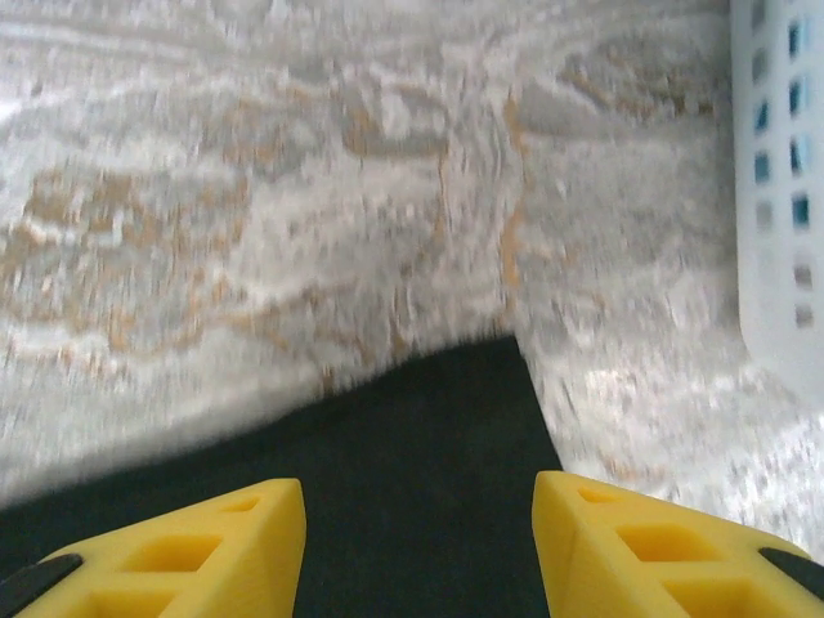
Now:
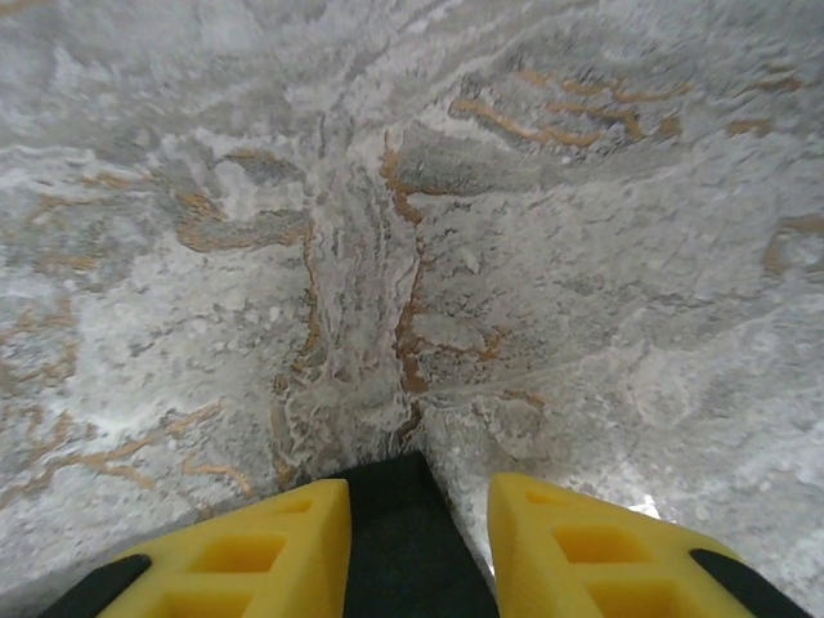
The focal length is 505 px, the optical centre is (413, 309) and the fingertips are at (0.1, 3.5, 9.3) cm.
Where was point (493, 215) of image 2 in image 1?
[580, 157]
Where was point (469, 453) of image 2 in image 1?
[545, 340]
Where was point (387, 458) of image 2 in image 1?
[483, 339]
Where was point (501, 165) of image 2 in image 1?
[588, 121]
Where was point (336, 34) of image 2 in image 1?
[482, 12]
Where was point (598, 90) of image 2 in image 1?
[658, 77]
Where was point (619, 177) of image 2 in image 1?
[669, 139]
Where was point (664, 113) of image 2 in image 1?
[702, 99]
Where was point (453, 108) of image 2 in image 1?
[559, 76]
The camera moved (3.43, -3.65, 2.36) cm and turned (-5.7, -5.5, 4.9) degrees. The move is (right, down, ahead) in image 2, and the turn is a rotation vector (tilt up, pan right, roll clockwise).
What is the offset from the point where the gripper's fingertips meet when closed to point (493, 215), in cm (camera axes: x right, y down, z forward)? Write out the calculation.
Match in image 1: (580, 157)
Lens distortion: small
Without the rotation = (580, 157) rotated by (5.7, 5.5, -4.9) degrees = (626, 76)
Parallax in y = 76 − 215 = -139 px
Pixels from centre = 76 − 309 = -233 px
Depth = (focal length × move down − pixels from centre × move ahead) / parallax = (505 × (-3.65) − (-233) × 2.36) / (-139) = (-1843.25 − (-549.88)) / (-139) = -1293.37 / (-139) = 9.3 cm
Right of the camera = (x − centre x) × depth / focal length = (493 − 413) × 9.3 / 505 = 1.5 cm
Down from the camera = (y − centre y) × depth / focal length = (215 − 309) × 9.3 / 505 = -1.7 cm
Offset = (right, down, depth) − fingertips = (1.5, -1.7, 9.3) − (0.1, 3.5, 9.3) = (1.4, -5.2, 0.0) cm
Is that point where the fingertips would close? no
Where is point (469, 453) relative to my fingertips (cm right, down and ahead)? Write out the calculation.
Match in image 1: (545, 340)
Lens distortion: small
Without the rotation = (545, 340) rotated by (5.7, 5.5, -4.9) degrees = (598, 276)
Parallax in y = 276 − 453 = -177 px
Pixels from centre = 276 − 309 = -33 px
Depth = (focal length × move down − pixels from centre × move ahead) / parallax = (505 × (-3.65) − (-33) × 2.36) / (-177) = (-1843.25 − (-77.88)) / (-177) = -1765.37 / (-177) = 10.0 cm
Right of the camera = (x − centre x) × depth / focal length = (469 − 413) × 10.0 / 505 = 1.1 cm
Down from the camera = (y − centre y) × depth / focal length = (453 − 309) × 10.0 / 505 = 2.9 cm
Offset = (right, down, depth) − fingertips = (1.1, 2.9, 10.0) − (0.1, 3.5, 9.3) = (1.0, -0.6, 0.7) cm
Is that point where the fingertips would close? maybe
